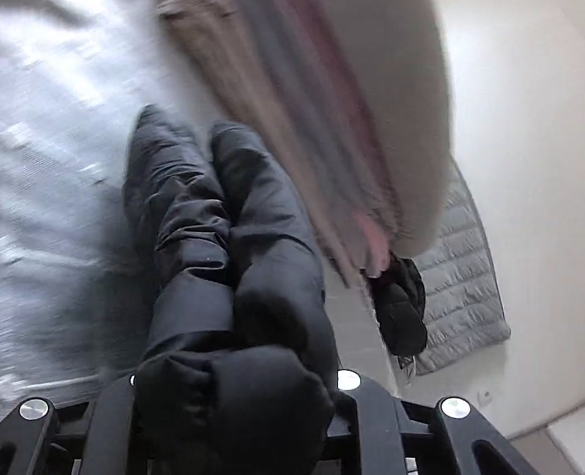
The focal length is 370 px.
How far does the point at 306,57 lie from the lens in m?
0.62

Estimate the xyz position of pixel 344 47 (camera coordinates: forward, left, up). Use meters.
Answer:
(0.618, -0.107, 0.347)

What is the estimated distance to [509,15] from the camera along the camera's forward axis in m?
2.07

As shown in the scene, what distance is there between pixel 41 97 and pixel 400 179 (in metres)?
0.78

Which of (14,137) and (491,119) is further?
(491,119)

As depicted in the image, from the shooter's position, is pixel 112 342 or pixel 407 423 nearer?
pixel 407 423

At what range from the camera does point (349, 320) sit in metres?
0.92

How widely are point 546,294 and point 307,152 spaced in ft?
6.50

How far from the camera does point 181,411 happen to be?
0.07 metres

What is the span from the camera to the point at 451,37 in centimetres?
221.3

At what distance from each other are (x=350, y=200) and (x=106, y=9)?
0.69 meters

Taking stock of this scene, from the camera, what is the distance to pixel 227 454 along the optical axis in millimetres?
63

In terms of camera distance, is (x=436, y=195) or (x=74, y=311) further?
(x=436, y=195)

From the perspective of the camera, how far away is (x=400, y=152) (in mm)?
783

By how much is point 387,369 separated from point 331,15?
1142 millimetres

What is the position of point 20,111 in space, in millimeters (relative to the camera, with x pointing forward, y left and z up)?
(174, 166, 78)

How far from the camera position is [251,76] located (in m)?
0.58

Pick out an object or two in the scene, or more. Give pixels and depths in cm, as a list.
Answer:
- quilted bed (2, 137): 15.7 cm
